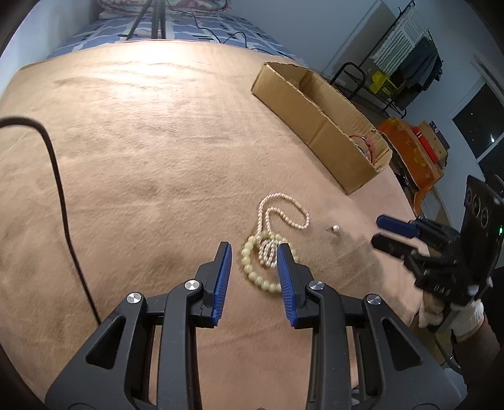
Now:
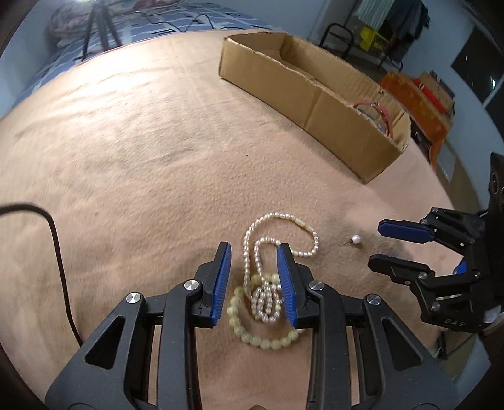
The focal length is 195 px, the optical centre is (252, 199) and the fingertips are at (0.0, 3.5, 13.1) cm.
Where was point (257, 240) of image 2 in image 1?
[268, 208]
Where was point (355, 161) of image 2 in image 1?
[341, 174]
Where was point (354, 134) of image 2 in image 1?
[344, 154]
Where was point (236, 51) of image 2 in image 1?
[271, 77]
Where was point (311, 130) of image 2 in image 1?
[313, 148]
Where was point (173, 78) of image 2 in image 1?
[215, 82]
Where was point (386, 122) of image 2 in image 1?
[371, 152]
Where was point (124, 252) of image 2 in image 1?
[168, 194]
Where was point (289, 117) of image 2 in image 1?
[298, 135]
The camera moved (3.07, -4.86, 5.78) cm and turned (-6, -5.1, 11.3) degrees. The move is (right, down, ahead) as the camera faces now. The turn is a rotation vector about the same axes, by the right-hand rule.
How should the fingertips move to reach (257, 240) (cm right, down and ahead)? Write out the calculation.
In image 1: (268, 208)
Lens distortion: small
Without the rotation = (268, 208) rotated by (6, 5.1, -11.3) degrees = (285, 183)
Disparity in y = 183 - 240 = -57 px
Pixels from centre = 183 - 199 = -16 px
Depth = (focal length * move down - pixels from centre * move ahead) / disparity = (195 * (-4.86) - (-16) * 5.78) / (-57) = (-947.7 - (-92.48)) / (-57) = -855.22 / (-57) = 15.0 cm
Right of the camera = (x - centre x) * depth / focal length = (257 - 252) * 15.0 / 195 = 0.4 cm
Down from the camera = (y - centre y) * depth / focal length = (240 - 199) * 15.0 / 195 = 3.2 cm
Offset = (right, down, depth) - fingertips = (0.4, 3.2, 15.0) - (0.0, 3.5, 13.1) = (0.4, -0.3, 1.9) cm
Would the fingertips close on that exact spot? no
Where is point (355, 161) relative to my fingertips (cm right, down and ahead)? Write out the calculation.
In image 1: (341, 174)
Lens distortion: noticeable, but triangulation still works here
Without the rotation = (341, 174) rotated by (6, 5.1, -11.3) degrees = (356, 131)
Disparity in y = 131 - 161 = -30 px
Pixels from centre = 131 - 199 = -68 px
Depth = (focal length * move down - pixels from centre * move ahead) / disparity = (195 * (-4.86) - (-68) * 5.78) / (-30) = (-947.7 - (-393.04)) / (-30) = -554.66 / (-30) = 18.5 cm
Right of the camera ~ 10.9 cm
Down from the camera ~ -4.1 cm
Offset = (right, down, depth) - fingertips = (10.9, -4.1, 18.5) - (0.0, 3.5, 13.1) = (10.9, -7.6, 5.4) cm
Would the fingertips close on that exact spot? no
